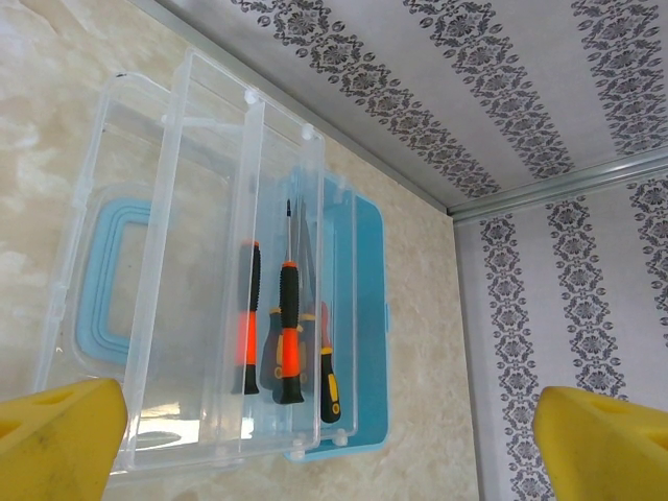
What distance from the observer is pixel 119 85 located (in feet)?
1.126

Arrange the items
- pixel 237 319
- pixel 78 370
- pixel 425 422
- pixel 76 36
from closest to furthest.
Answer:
pixel 237 319, pixel 78 370, pixel 76 36, pixel 425 422

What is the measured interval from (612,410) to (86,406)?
4.03 inches

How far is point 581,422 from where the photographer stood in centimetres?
7.8

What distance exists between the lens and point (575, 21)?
17.67 inches

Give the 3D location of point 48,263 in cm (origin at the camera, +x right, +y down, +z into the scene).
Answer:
(-19.0, 0.7, 27.8)

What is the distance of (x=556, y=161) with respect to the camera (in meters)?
0.728

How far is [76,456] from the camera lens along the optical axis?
7.8cm

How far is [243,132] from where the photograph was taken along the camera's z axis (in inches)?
11.40

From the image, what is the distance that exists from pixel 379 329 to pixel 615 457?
387 millimetres

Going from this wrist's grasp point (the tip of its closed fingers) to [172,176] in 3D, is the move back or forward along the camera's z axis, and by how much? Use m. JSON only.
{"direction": "forward", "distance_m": 0.123}

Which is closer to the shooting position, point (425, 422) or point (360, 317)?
point (360, 317)

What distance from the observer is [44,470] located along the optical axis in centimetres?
6.9

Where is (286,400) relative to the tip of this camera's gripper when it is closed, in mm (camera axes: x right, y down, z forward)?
(-27, 59, 168)

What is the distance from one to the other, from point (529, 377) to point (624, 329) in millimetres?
176

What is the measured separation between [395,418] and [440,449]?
0.469 ft

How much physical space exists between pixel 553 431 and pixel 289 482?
0.371 metres

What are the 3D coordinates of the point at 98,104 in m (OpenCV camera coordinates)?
(-0.183, -0.119, 0.326)

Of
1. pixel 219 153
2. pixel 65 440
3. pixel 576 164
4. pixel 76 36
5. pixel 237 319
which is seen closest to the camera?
pixel 65 440

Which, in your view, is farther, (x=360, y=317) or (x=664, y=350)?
(x=664, y=350)

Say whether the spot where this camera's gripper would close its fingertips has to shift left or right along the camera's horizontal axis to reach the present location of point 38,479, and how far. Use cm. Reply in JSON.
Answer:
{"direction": "left", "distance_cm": 4.9}

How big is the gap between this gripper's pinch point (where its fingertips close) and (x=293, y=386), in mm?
180

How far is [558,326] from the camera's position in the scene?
741 mm

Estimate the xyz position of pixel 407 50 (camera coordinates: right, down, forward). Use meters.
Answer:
(0.096, -0.242, 0.486)

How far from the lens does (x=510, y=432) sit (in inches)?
29.58

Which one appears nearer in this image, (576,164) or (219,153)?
(219,153)

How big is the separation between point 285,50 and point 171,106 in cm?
28.8
